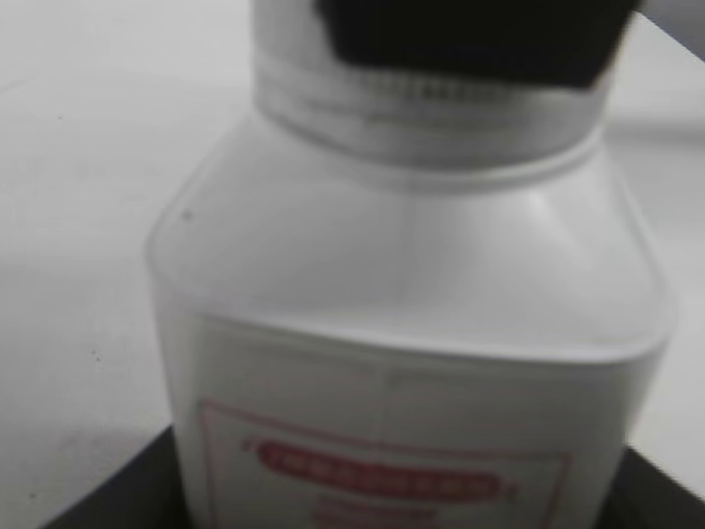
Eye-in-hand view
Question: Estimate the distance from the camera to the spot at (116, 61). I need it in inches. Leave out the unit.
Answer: 14.6

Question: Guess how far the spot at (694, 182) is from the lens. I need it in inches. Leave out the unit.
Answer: 11.4

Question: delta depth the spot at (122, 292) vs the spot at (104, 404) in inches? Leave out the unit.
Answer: 1.5

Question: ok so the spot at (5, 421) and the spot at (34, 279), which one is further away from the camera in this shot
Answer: spot at (34, 279)

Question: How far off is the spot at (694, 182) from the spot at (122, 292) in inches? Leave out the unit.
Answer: 10.0

